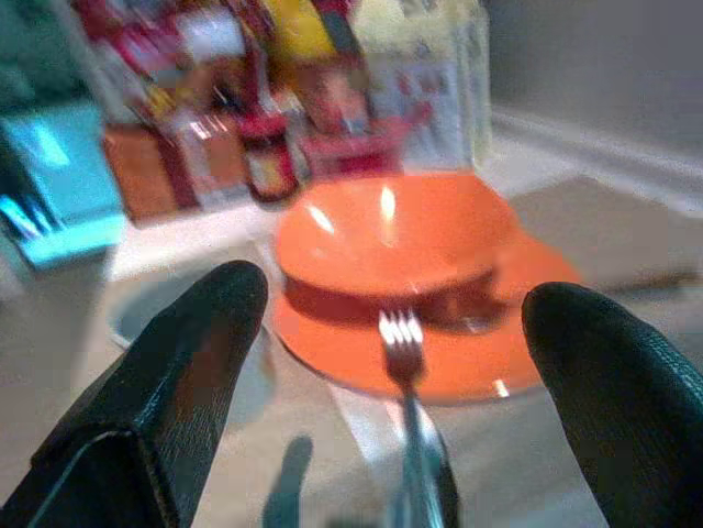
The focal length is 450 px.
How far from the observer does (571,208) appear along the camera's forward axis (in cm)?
45.6

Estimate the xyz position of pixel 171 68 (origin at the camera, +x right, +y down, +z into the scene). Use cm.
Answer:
(-21.0, -22.5, 51.5)

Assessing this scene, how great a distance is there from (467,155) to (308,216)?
0.302 m

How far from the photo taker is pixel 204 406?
2.89 inches

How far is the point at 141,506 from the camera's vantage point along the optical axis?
0.197ft

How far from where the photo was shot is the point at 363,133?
1.698 feet

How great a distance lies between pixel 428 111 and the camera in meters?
0.569

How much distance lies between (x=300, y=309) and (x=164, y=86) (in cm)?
35.0

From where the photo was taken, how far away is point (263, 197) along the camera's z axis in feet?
1.901

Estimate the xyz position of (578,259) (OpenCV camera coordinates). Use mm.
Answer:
(191, -4, 380)

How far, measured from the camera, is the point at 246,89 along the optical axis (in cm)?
55.3

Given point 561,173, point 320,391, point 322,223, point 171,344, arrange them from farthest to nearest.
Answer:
point 561,173, point 322,223, point 320,391, point 171,344

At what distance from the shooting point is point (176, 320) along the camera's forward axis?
0.245 feet

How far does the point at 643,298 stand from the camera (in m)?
0.332

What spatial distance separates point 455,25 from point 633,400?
522 millimetres

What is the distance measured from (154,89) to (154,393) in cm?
55.5

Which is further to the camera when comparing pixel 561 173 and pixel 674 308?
pixel 561 173

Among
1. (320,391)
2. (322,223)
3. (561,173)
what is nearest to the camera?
(320,391)

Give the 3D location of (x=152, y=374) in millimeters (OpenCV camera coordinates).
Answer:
(-28, 15, 63)

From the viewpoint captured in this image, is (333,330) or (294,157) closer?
(333,330)

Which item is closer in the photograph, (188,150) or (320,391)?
(320,391)

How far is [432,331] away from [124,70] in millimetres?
460

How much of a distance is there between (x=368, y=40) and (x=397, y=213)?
280 millimetres
